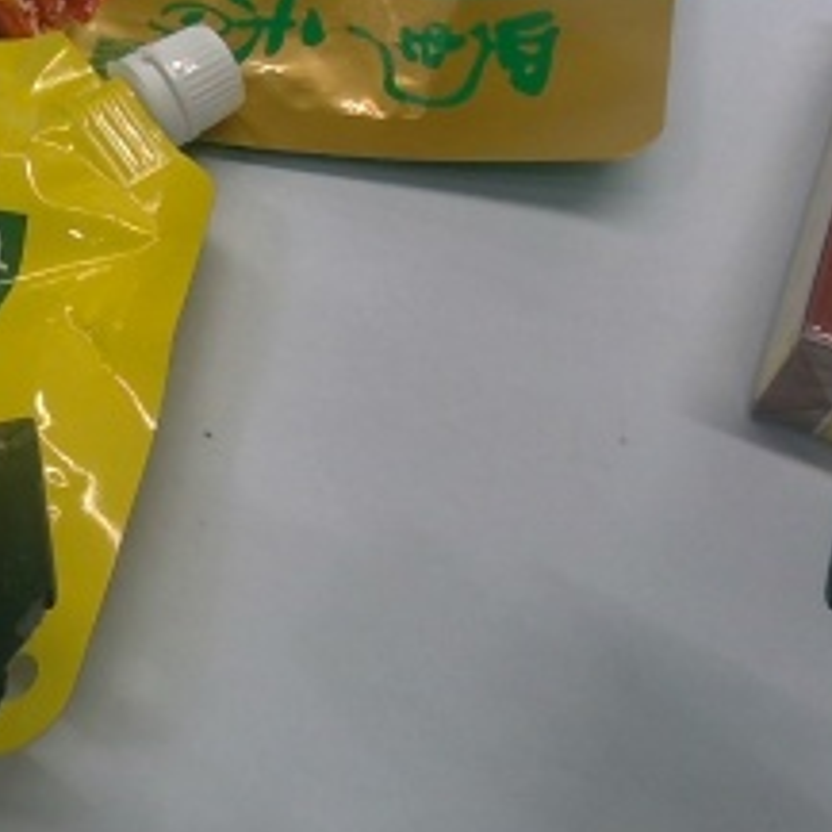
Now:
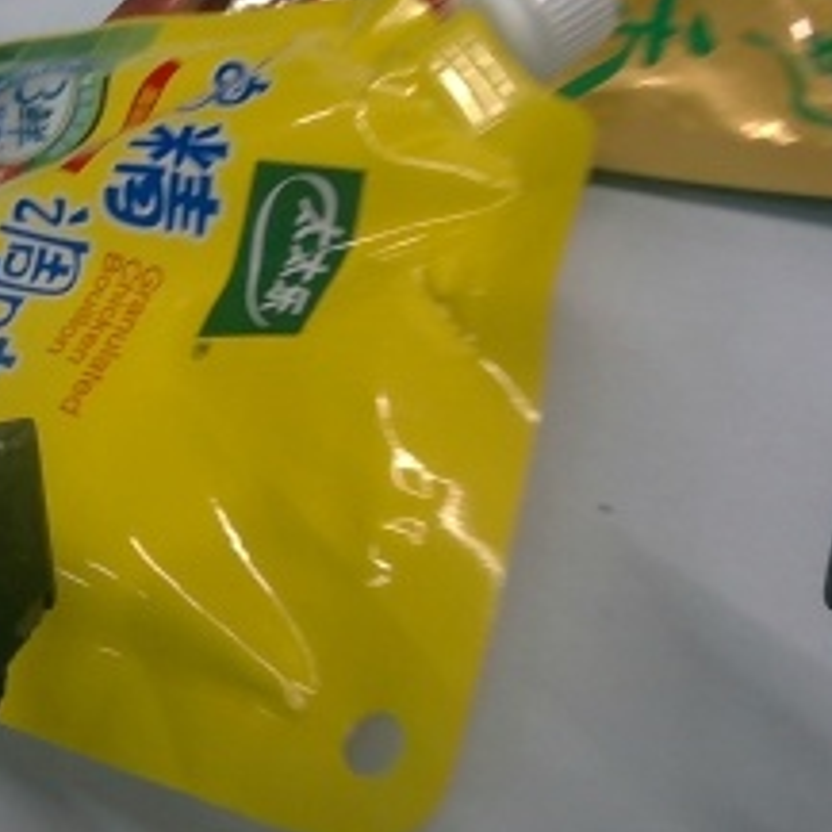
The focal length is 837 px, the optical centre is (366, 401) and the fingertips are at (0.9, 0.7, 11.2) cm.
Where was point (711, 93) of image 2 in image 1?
[319, 77]
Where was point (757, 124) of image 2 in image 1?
[354, 102]
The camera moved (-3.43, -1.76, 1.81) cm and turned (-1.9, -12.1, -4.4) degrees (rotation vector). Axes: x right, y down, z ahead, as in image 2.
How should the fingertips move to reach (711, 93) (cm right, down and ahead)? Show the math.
In image 1: (319, 77)
Lens distortion: small
With the camera's turn undone = (319, 77) rotated by (1.9, 12.1, 4.4) degrees = (524, 44)
Disparity in x = 524 - 711 = -187 px
Pixels from centre = 524 - 366 = 158 px
Depth = (focal length · move right - pixels from centre · move ahead) / disparity = (837 · (-3.43) - 158 · 1.81) / (-187) = (-2870.91 - 285.98) / (-187) = -3156.89 / (-187) = 16.9 cm
Right of the camera = (x - centre x) · depth / focal length = (711 - 366) · 16.9 / 837 = 7.0 cm
Down from the camera = (y - centre y) · depth / focal length = (93 - 401) · 16.9 / 837 = -6.2 cm
Offset = (right, down, depth) - fingertips = (7.0, -6.2, 16.9) - (0.9, 0.7, 11.2) = (6.1, -6.9, 5.7) cm
Between the fingers? no
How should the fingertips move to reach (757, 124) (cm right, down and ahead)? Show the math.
In image 1: (354, 102)
Lens distortion: small
With the camera's turn undone = (354, 102) rotated by (1.9, 12.1, 4.4) degrees = (559, 70)
Disparity in x = 559 - 757 = -198 px
Pixels from centre = 559 - 366 = 193 px
Depth = (focal length · move right - pixels from centre · move ahead) / disparity = (837 · (-3.43) - 193 · 1.81) / (-198) = (-2870.91 - 349.33) / (-198) = -3220.24 / (-198) = 16.3 cm
Right of the camera = (x - centre x) · depth / focal length = (757 - 366) · 16.3 / 837 = 7.6 cm
Down from the camera = (y - centre y) · depth / focal length = (124 - 401) · 16.3 / 837 = -5.4 cm
Offset = (right, down, depth) - fingertips = (7.6, -5.4, 16.3) - (0.9, 0.7, 11.2) = (6.7, -6.1, 5.1) cm
Between the fingers? no
